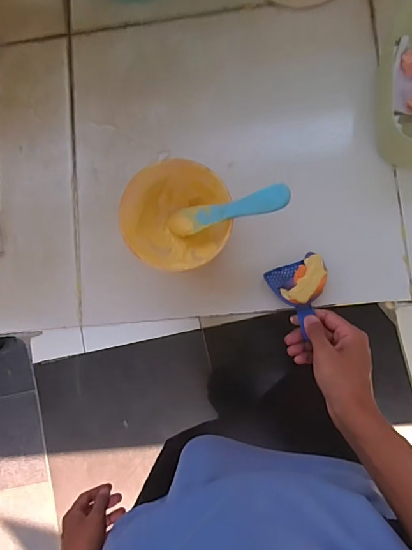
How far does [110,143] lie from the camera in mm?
531

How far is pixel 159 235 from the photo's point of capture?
48.5 centimetres

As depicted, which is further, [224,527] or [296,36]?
[296,36]

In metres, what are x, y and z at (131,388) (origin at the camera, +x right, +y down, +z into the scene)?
(-0.244, 0.372, 1.334)

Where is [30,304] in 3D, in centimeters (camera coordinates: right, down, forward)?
(-22.6, 3.7, 52.2)

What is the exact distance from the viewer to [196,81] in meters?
0.523

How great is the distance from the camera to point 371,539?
330mm

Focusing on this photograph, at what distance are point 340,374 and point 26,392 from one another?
4.089 feet

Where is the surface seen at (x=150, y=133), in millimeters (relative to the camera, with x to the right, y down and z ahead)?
(-72, -184, 527)

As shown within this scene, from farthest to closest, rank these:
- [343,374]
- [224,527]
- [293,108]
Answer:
[293,108] > [343,374] > [224,527]

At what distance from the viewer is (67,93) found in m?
0.543

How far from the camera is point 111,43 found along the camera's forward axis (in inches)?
21.39

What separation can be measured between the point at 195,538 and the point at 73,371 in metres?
1.126

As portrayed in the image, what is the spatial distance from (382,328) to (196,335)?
581 mm

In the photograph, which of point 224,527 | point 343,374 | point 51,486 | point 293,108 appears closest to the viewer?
point 224,527

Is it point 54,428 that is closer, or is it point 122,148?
point 122,148

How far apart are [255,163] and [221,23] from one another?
0.639 feet

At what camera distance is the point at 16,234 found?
1.750ft

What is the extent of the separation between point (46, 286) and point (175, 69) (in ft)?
1.072

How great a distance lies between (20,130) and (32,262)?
0.592 feet

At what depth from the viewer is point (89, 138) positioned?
536mm

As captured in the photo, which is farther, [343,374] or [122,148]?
[122,148]

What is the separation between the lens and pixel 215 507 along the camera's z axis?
0.352m
